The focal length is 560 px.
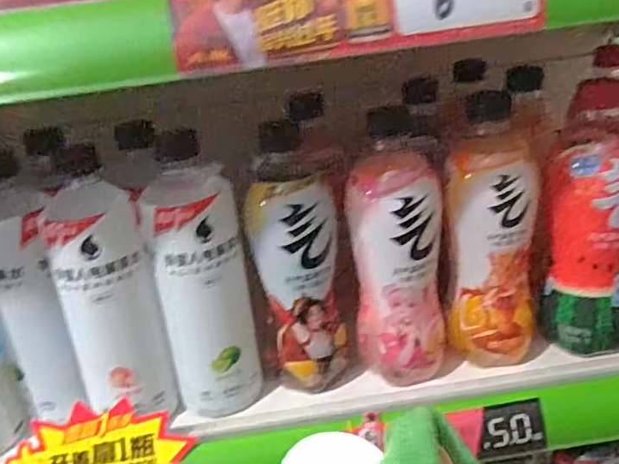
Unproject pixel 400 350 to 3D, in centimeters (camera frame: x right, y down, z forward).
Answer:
(6.8, 8.9, 42.5)

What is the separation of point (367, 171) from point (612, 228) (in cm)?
17.8

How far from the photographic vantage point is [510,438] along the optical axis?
0.422 meters

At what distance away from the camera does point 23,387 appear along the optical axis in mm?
422

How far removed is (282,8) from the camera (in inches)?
11.24

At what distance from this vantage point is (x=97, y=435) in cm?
39.5

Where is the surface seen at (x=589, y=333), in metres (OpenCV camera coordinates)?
(0.214, 0.078, 0.440)

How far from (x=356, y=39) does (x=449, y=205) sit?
0.171 meters

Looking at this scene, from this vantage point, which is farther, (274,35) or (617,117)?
(617,117)

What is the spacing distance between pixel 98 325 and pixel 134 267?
0.049 meters

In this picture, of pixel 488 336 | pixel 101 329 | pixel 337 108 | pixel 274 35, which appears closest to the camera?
pixel 274 35

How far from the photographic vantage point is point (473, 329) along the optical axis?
440mm

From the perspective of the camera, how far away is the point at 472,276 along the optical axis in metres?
0.431

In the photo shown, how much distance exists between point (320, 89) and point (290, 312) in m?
0.193

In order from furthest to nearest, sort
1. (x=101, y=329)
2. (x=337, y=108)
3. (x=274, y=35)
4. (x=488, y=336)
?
(x=337, y=108)
(x=488, y=336)
(x=101, y=329)
(x=274, y=35)

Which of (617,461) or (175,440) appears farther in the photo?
(617,461)

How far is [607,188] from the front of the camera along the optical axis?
395 mm

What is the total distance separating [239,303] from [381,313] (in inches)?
4.21

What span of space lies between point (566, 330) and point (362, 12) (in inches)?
11.94

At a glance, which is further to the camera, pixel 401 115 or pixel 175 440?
pixel 401 115

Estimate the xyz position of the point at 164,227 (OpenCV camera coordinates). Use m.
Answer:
(-0.098, -0.003, 0.374)

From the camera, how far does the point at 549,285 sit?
1.486 ft

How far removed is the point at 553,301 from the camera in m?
0.453
